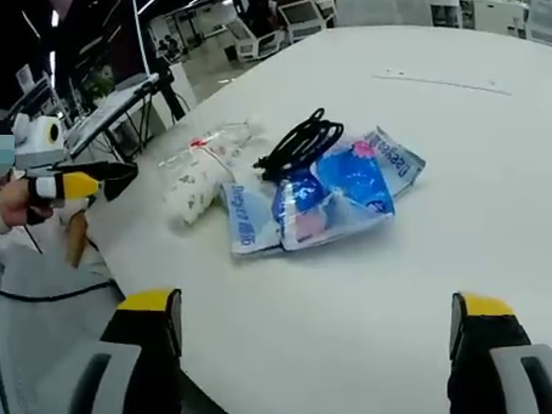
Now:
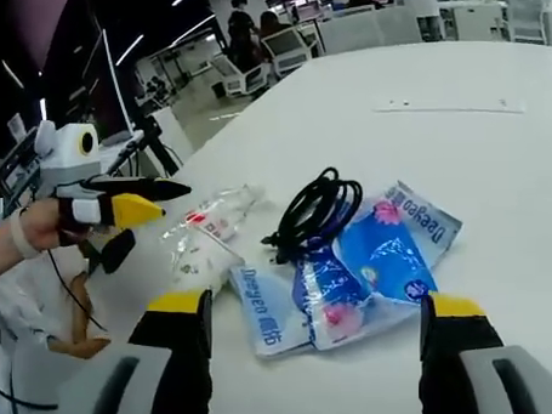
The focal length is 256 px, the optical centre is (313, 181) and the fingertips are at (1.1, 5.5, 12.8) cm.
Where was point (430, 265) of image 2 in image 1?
[392, 193]
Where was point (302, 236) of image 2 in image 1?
[287, 159]
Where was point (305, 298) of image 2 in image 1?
[281, 209]
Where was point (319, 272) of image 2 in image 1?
[297, 188]
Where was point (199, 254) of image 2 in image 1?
[198, 167]
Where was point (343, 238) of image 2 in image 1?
[321, 163]
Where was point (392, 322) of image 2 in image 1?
[352, 230]
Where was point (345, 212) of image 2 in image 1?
[325, 142]
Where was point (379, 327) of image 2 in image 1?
[340, 233]
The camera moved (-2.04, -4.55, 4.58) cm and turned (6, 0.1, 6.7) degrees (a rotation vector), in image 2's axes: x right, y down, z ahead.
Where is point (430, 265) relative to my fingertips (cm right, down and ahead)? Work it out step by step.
Same point in image 1: (392, 193)
Lens distortion: too large to triangulate
Depth ≈ 20.1 cm
Right of the camera ≈ 10.3 cm
Down from the camera ≈ 7.4 cm
From the fingertips = (right, down, depth) - fingertips = (10.3, 7.4, 20.1) - (1.1, 5.5, 12.8) = (9.2, 1.9, 7.3) cm
Is that point where the fingertips would close? no
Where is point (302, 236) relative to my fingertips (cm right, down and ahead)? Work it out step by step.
Same point in image 1: (287, 159)
Lens distortion: small
Without the rotation = (287, 159) rotated by (-6, -0.1, -6.7) degrees = (286, 189)
Shift in y = 189 - 236 = -47 px
Pixels from centre = 189 - 181 = 8 px
Depth = (focal length × move down - pixels from centre × move ahead) / shift = (256 × (-4.55) - 8 × 4.58) / (-47) = (-1164.8 - 36.64) / (-47) = -1201.44 / (-47) = 25.6 cm
Right of the camera = (x - centre x) × depth / focal length = (302 - 313) × 25.6 / 256 = -1.1 cm
Down from the camera = (y - centre y) × depth / focal length = (236 - 181) × 25.6 / 256 = 5.5 cm
From the fingertips = (right, down, depth) - fingertips = (-1.1, 5.5, 25.6) - (1.1, 5.5, 12.8) = (-2.2, 0.0, 12.8) cm
Is that point where the fingertips would close? no
